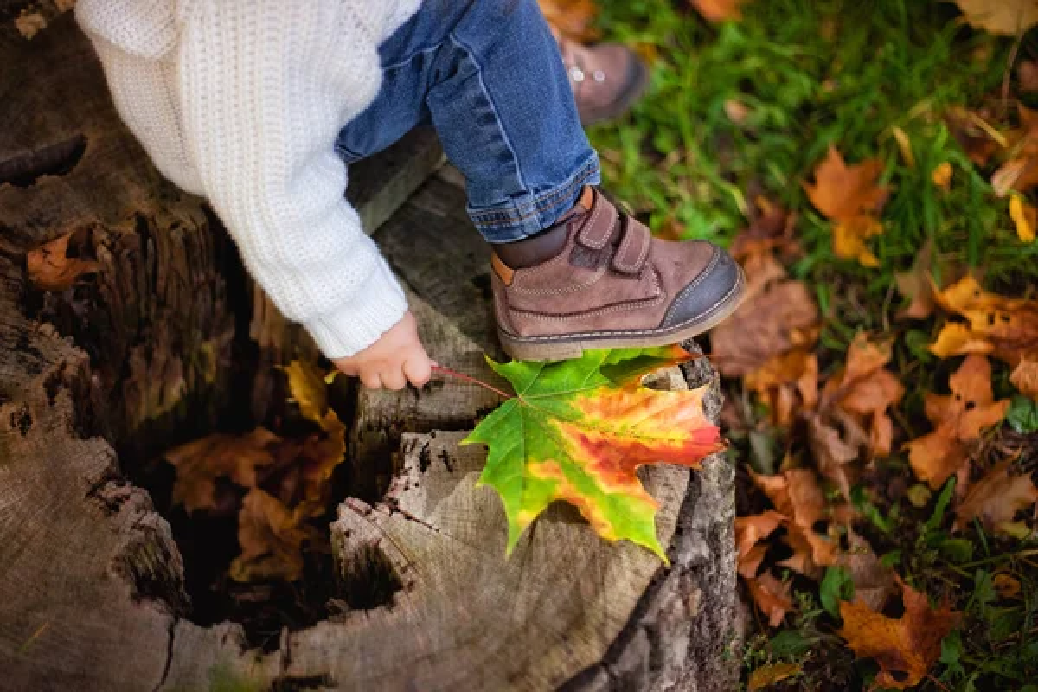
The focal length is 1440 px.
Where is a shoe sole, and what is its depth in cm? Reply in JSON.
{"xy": [618, 338], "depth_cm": 81.5}
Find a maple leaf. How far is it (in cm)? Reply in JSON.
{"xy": [590, 440], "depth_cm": 73.7}
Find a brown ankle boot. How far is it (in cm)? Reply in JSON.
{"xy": [613, 289], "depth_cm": 81.2}
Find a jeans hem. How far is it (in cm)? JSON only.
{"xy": [533, 208], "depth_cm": 78.6}
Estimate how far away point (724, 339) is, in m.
0.997
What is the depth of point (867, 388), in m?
0.964
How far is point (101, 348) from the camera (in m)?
0.833
